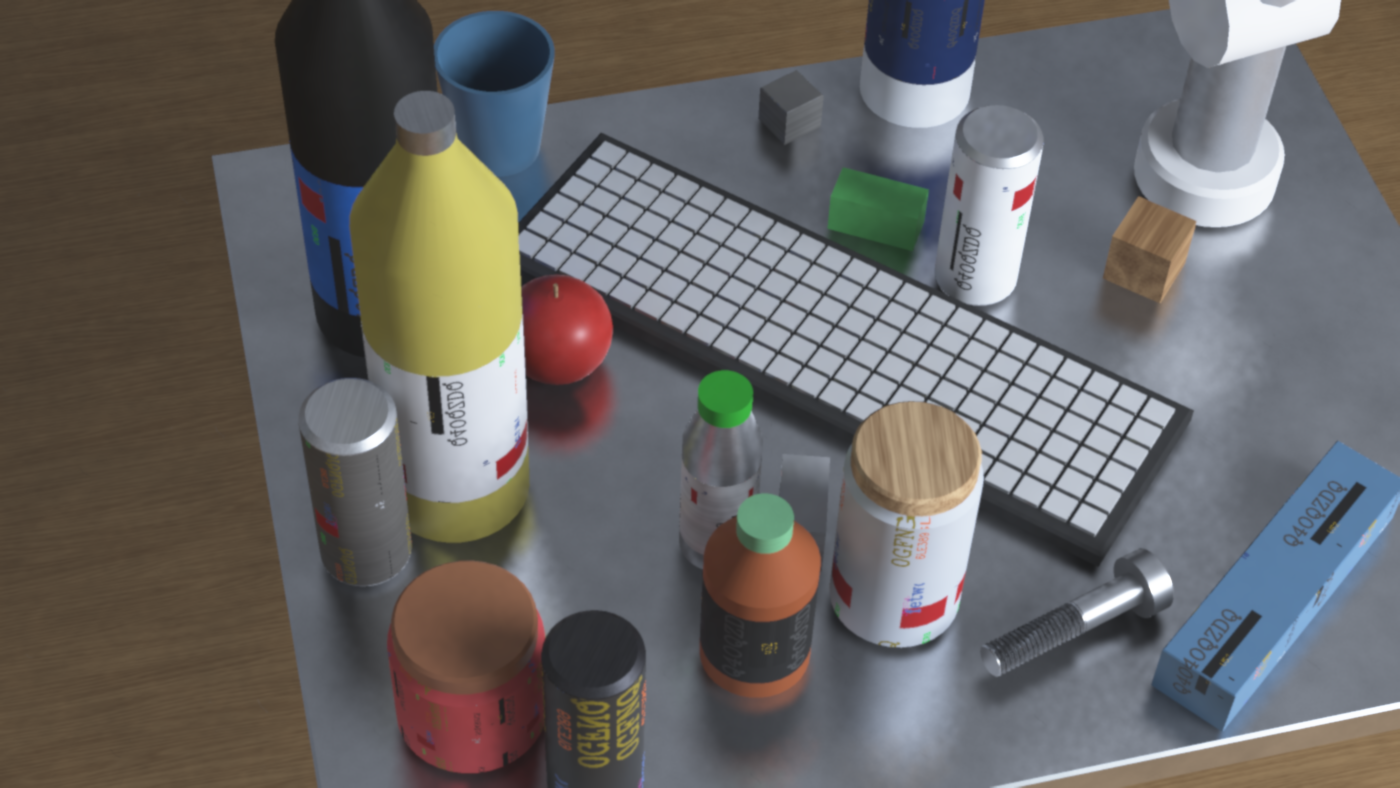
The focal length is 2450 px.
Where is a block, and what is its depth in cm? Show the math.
Pixel: (790, 107)
Edges: (761, 121), (819, 92)
Apparent size = √((819 − 761)² + (121 − 92)²) = 65 px
Physical size ≈ 4.4 cm
Distance from the camera = focal length × physical size ÷ apparent size = 2450 × 4.4 ÷ 65 = 165.8 cm
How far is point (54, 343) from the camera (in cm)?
232.1
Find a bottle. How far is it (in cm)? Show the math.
Pixel: (717, 460)
Edges: (681, 468), (760, 471)
Apparent size = √((760 − 681)² + (471 − 468)²) = 79 px
Physical size ≈ 4.4 cm
Distance from the camera = focal length × physical size ÷ apparent size = 2450 × 4.4 ÷ 79 = 136.5 cm
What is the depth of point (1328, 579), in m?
1.392
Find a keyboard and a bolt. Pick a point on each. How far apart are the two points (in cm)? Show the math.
Keyboard: pixel (851, 339), depth ≈ 152.1 cm
Bolt: pixel (1086, 611), depth ≈ 138.6 cm
Gap in the image plane ≈ 20.1 cm
Depth gap = 152.1 − 138.6 = 13.5 cm
Total distance = √(gap in the image plane² + depth gap²) = √(20.1² + 13.5²) = 24.2 cm
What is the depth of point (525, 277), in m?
1.559
